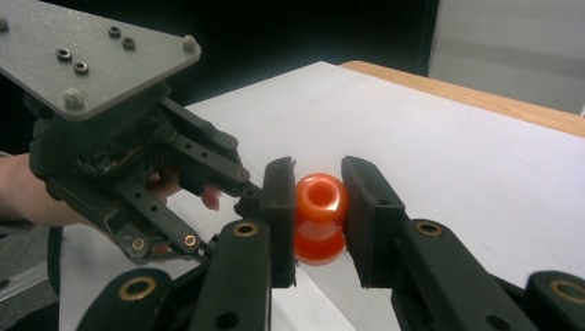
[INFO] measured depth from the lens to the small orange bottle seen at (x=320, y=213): 8.9 cm
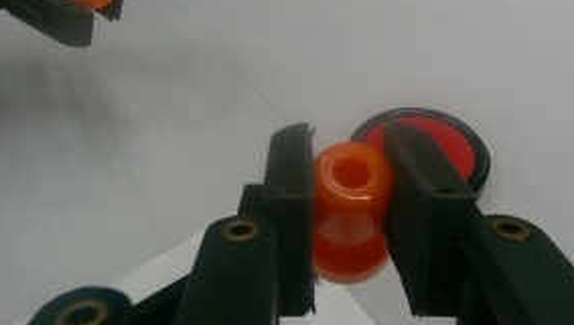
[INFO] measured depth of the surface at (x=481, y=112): 24.6 cm
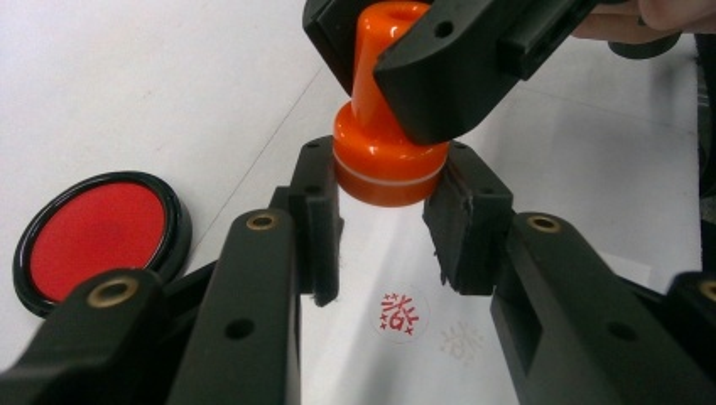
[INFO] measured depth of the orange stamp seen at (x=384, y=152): 7.7 cm
